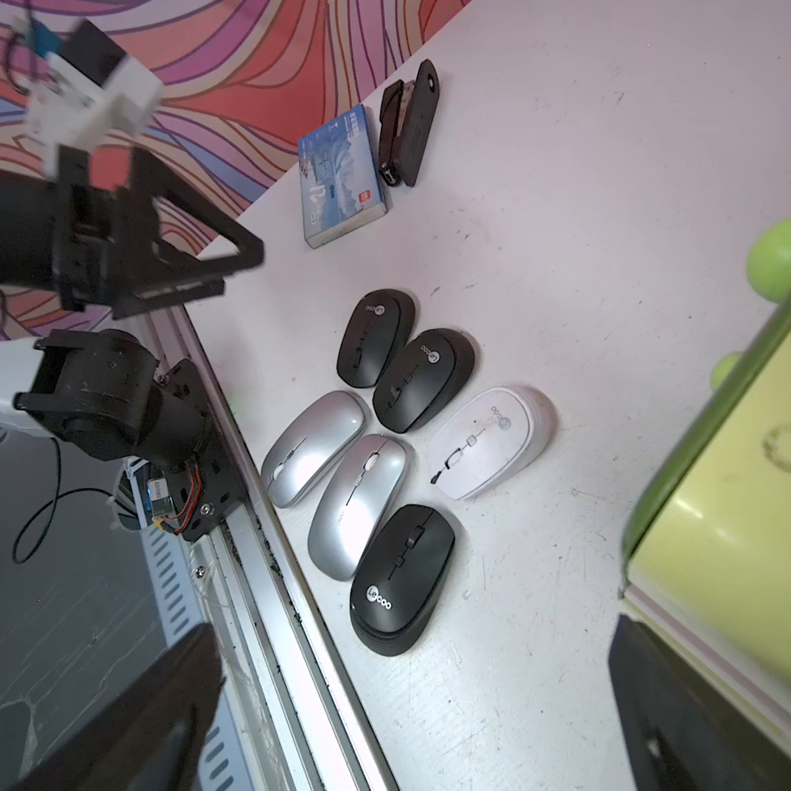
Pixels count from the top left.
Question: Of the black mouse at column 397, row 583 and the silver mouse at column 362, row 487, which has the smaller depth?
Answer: The black mouse.

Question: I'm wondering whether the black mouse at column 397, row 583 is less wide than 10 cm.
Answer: Yes.

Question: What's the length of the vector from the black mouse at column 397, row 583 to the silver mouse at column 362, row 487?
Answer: 7.8 cm.

